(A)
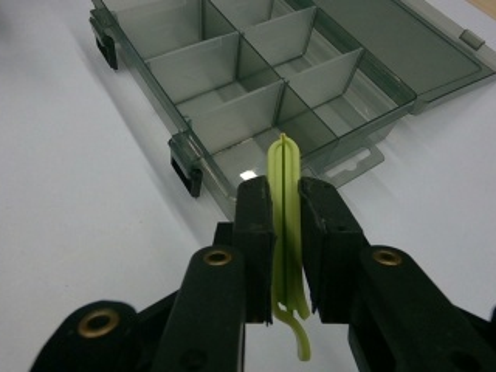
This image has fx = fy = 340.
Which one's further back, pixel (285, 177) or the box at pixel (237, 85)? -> box at pixel (237, 85)
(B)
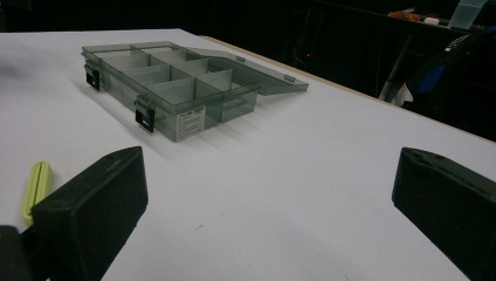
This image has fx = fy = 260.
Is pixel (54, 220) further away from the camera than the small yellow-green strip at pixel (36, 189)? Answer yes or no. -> No.
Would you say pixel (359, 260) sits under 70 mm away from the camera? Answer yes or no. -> No.
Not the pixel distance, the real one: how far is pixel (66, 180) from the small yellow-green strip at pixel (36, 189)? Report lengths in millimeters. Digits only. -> 23
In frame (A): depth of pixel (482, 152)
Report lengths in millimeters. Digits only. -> 232
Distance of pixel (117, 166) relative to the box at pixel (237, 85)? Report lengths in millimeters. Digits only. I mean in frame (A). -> 101
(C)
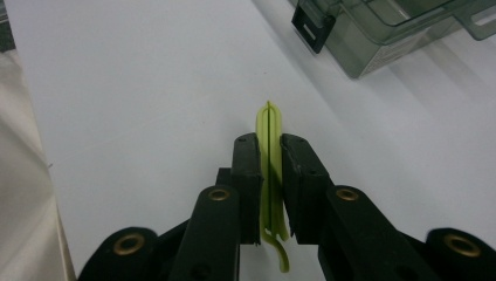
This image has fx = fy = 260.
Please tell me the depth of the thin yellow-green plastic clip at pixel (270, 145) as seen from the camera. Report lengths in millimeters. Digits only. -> 92
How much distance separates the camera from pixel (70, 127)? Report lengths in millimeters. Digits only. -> 134
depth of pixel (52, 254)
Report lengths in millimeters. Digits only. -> 155
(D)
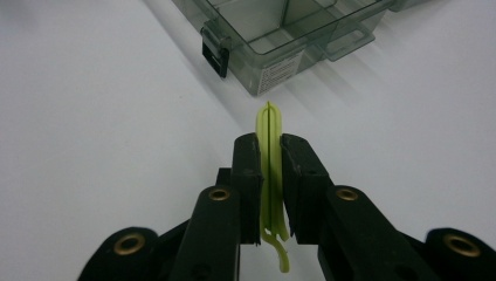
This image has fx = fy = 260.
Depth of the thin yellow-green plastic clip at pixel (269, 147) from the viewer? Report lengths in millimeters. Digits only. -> 91
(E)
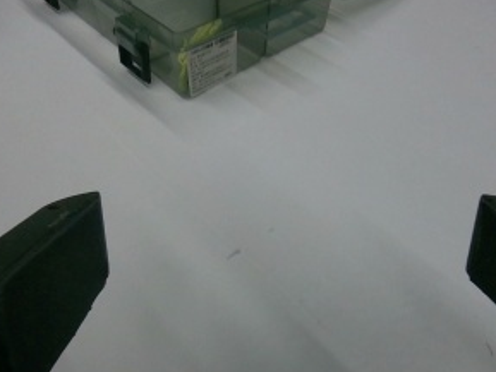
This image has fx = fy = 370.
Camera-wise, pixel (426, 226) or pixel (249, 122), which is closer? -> pixel (426, 226)
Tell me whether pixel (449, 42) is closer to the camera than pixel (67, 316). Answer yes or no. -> No.
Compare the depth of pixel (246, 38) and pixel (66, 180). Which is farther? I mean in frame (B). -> pixel (246, 38)
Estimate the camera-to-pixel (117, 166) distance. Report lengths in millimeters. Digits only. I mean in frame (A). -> 202
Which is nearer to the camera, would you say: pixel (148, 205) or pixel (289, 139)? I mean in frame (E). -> pixel (148, 205)
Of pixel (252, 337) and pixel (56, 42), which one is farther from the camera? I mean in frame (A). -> pixel (56, 42)
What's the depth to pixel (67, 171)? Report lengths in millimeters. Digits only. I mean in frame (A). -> 197
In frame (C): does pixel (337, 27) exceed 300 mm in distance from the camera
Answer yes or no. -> No.
